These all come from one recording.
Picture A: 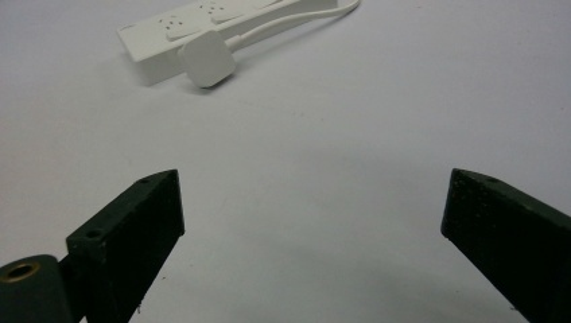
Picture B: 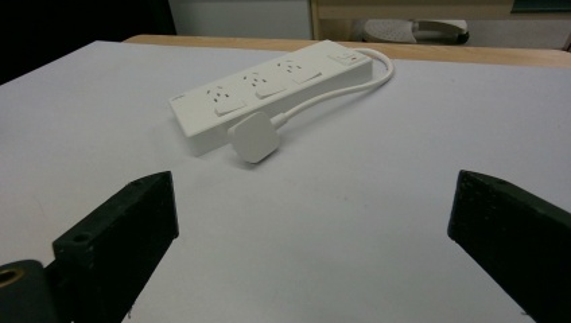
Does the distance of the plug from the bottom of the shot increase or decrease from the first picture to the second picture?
decrease

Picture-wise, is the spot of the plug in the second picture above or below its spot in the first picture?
below

